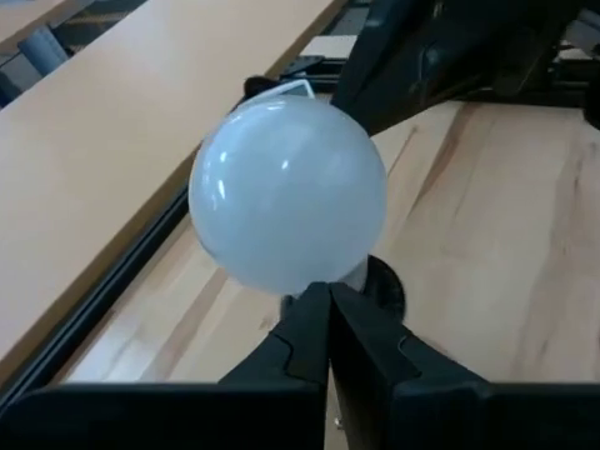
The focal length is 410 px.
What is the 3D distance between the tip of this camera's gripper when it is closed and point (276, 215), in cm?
2.8

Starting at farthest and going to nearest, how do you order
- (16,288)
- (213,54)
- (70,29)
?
(70,29) > (213,54) > (16,288)

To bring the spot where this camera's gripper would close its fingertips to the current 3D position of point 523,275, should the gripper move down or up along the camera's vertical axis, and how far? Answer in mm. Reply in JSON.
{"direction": "down", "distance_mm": 27}

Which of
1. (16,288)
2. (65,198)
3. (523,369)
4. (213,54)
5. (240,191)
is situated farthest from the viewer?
(213,54)

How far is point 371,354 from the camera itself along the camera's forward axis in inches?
2.63

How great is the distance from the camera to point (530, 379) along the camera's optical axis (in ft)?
1.05

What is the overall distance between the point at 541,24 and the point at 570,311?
0.991 ft

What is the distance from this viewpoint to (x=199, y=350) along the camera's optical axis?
16.46 inches

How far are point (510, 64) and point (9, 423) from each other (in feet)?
0.55

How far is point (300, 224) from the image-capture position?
0.12 m

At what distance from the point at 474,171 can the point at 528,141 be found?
0.253ft

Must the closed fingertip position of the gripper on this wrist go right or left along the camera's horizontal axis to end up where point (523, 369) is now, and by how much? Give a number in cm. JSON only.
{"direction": "right", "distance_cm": 17.2}

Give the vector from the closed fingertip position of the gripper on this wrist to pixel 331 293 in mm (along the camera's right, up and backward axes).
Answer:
(0, 4, 13)

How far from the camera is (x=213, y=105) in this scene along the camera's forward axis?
74.4 cm

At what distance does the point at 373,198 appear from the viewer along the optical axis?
12.5cm

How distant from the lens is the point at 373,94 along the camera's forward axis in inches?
5.45

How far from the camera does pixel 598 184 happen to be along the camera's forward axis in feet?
1.39

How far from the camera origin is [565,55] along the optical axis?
1.767 feet

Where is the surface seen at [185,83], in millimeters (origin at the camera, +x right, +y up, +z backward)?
(-241, 298, -844)

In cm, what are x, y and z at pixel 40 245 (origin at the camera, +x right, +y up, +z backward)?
(-39.7, -3.2, -60.4)

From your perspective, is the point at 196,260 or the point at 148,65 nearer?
the point at 196,260

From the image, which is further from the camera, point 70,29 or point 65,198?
point 70,29

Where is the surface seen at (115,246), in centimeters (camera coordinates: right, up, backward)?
(-26.3, -3.1, -56.8)

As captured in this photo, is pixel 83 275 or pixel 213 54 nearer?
pixel 83 275

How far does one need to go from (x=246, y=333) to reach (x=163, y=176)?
13.05 inches

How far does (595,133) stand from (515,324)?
270mm

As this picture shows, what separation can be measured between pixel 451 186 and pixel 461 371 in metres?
0.44
